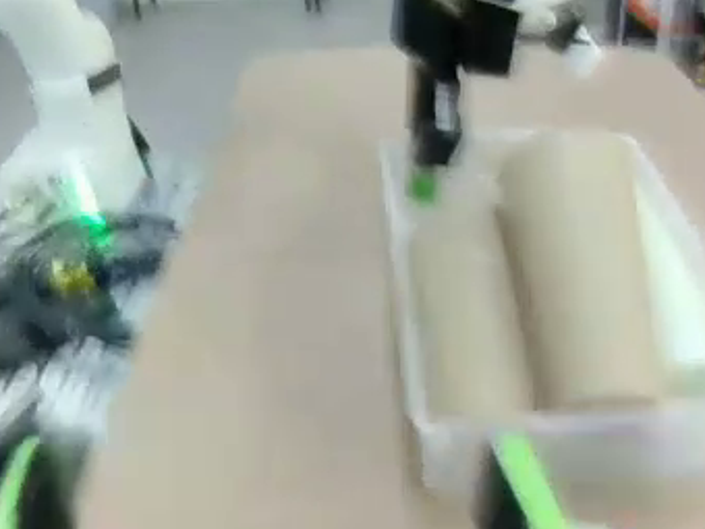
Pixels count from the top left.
Between pixel (x=266, y=353) and pixel (x=158, y=127), how far is it in centimetres?
236.6 cm
Please report the distance between the lens and the basket at (x=583, y=430). I need it in centimetres.
37.2 cm
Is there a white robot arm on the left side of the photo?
Yes, there is a white robot arm on the left.
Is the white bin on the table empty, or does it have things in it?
It has things in it
What is the depth value of pixel (x=330, y=345) in centimetres?
52.0 cm
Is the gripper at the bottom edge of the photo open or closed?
Open
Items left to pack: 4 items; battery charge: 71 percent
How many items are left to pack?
There are 4 items left to pack.
how far is it pixel (x=25, y=264) to the basket at (x=583, y=430)
I need it in centimetres.
64.2 cm
